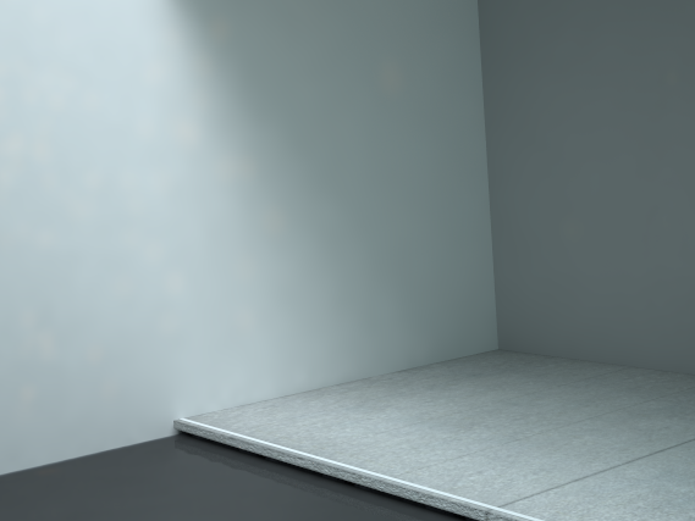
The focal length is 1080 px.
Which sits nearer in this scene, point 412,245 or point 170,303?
point 170,303

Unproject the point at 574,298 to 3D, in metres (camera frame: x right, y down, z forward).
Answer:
(1.09, 0.18, 5.43)

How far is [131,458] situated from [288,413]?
28.1 inches

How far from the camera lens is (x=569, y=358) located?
5492 mm

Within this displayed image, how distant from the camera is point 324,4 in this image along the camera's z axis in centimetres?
498

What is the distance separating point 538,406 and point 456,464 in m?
0.87

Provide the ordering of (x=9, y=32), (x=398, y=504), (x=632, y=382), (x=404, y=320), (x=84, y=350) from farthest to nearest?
(x=404, y=320), (x=632, y=382), (x=84, y=350), (x=9, y=32), (x=398, y=504)

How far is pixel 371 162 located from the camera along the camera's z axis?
17.1 feet

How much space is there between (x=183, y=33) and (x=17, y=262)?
47.6 inches

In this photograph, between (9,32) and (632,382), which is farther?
(632,382)

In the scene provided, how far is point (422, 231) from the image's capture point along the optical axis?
17.8 ft

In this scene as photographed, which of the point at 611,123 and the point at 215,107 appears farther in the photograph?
the point at 611,123

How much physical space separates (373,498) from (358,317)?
166 cm

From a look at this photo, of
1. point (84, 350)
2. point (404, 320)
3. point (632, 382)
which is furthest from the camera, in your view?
point (404, 320)

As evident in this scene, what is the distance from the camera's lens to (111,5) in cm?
424

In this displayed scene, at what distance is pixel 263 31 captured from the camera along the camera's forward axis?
4748 mm

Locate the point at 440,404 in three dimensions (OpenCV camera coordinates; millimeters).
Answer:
(379, 593, 4615)

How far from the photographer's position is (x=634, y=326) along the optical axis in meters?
5.20

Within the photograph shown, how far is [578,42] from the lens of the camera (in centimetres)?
523

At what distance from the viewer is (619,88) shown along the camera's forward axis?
201 inches

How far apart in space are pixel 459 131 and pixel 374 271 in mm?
921

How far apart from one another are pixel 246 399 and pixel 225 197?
0.89 meters

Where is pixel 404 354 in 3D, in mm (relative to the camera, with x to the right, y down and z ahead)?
(274, 454, 5384)
